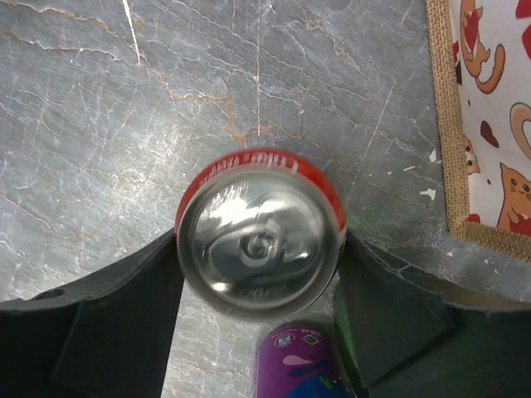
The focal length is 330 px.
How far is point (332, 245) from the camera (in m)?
0.13
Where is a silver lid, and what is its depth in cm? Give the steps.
Position in the image: (259, 231)
Endpoints: (179, 244), (338, 244)
Span in pixels = 338 - 179 = 159 px
Physical span ≈ 6.2 cm
Distance = focal length × physical span / span in pixels = 330 × 6.2 / 159 = 12.9 cm
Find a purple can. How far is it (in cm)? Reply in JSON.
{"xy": [297, 366], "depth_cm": 18.5}
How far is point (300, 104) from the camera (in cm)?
21.0
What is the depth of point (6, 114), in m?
0.22
